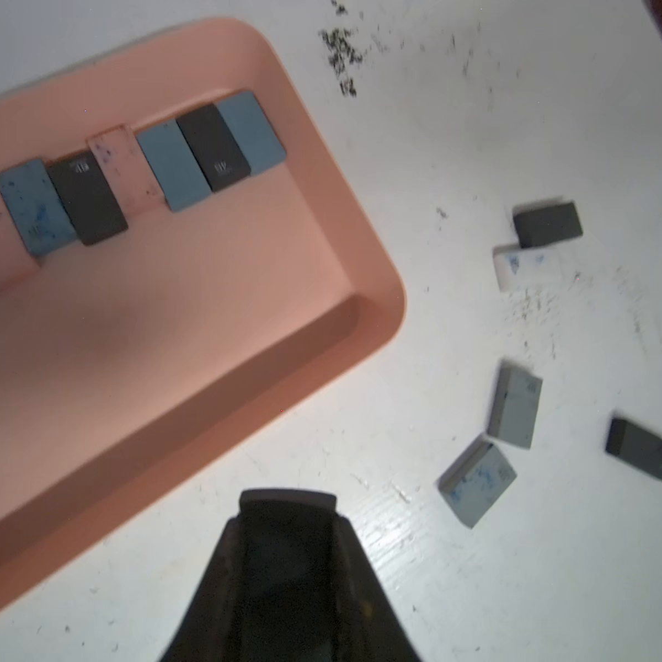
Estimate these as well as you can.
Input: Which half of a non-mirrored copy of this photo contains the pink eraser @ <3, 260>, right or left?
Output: Left
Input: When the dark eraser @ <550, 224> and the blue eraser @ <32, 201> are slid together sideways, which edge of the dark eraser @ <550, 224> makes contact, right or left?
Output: Left
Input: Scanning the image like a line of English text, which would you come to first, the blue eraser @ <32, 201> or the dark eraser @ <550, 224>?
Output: The blue eraser
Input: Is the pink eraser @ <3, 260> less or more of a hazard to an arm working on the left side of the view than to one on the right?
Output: More
